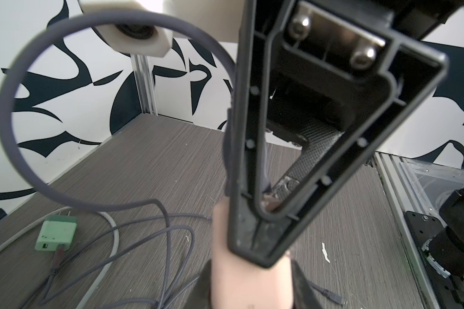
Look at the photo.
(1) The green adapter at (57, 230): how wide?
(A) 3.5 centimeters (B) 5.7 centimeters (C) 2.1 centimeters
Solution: (B) 5.7 centimeters
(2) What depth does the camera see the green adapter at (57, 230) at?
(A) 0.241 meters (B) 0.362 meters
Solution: (B) 0.362 meters
